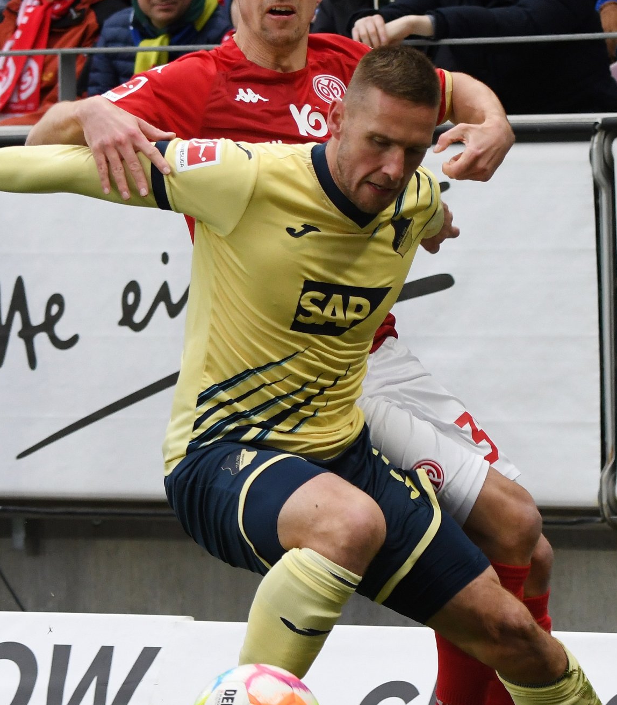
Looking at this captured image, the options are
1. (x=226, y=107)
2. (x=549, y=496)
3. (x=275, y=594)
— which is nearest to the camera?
(x=275, y=594)

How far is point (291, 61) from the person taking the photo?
32.5ft

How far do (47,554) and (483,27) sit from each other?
11.0ft

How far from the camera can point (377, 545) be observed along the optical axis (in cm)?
825

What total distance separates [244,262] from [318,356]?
0.34m

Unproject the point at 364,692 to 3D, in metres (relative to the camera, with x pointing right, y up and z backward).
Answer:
(0.20, -1.21, -11.81)

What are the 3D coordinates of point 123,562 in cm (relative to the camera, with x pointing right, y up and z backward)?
(-84, -96, -1510)

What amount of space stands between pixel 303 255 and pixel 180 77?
1.25 m

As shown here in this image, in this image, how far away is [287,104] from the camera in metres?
9.82

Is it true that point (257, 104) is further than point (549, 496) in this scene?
No

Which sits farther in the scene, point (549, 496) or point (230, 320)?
point (549, 496)

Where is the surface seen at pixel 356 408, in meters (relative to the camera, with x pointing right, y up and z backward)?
(0.14, -0.16, -9.35)

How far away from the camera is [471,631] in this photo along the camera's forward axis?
8.50m

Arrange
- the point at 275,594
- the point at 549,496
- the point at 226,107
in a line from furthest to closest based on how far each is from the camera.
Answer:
the point at 549,496 > the point at 226,107 > the point at 275,594

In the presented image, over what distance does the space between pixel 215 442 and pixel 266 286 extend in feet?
1.48

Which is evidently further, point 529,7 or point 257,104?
point 529,7

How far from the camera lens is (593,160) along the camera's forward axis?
13578mm

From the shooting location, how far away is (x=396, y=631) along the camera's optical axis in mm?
11975

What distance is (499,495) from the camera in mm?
9514

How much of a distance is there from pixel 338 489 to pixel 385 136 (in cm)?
89

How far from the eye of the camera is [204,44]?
14968 mm

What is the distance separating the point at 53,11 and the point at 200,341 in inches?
320

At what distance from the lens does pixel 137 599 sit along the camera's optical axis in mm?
14991
